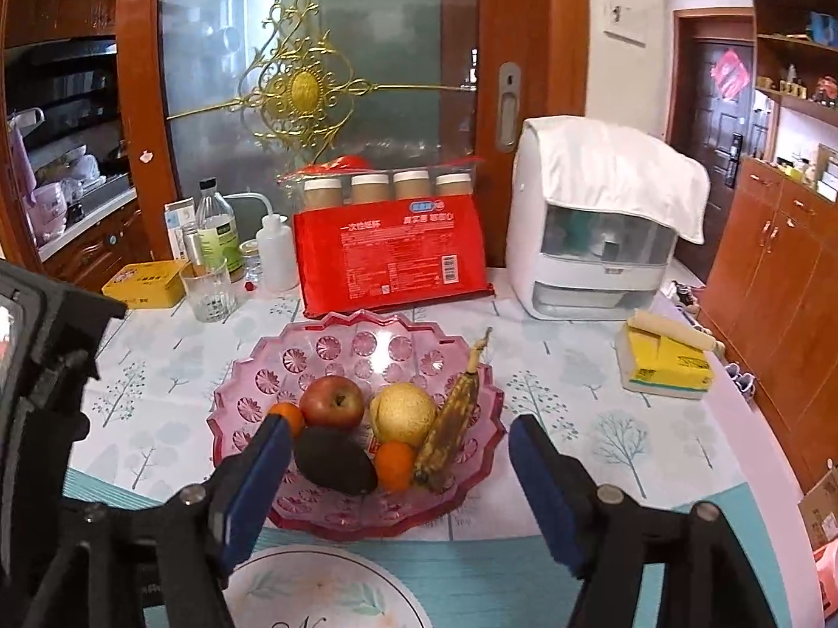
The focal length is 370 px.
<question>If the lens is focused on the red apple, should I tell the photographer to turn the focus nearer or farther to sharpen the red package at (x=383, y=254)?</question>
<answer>farther</answer>
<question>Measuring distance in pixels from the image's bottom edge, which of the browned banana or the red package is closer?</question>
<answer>the browned banana</answer>
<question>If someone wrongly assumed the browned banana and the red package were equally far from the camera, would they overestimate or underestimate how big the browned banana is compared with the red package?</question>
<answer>overestimate</answer>
